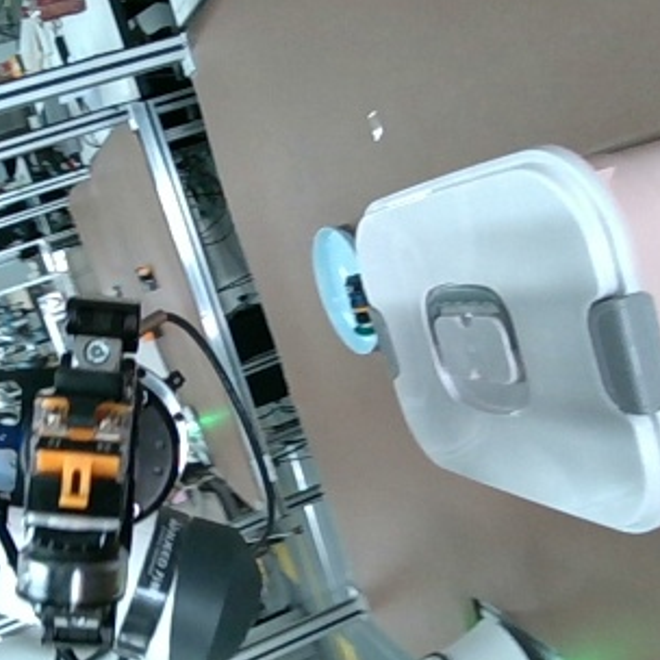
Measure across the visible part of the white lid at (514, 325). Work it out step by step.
Actual size ≈ 23.6 cm
Edges: (469, 170), (570, 513)
Size in the image = √((570 − 469)² + (513 − 170)²) = 358 px
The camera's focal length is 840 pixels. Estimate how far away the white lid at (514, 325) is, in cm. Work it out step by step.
Depth = focal length × actual size / size in the image = 840 × 23.6 / 358 = 55.4 cm
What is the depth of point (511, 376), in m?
0.57
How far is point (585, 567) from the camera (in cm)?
86.6
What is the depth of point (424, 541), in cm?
127.8
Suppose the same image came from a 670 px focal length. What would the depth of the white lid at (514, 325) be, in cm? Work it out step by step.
Depth = focal length × actual size / size in the image = 670 × 23.6 / 358 = 44.2 cm
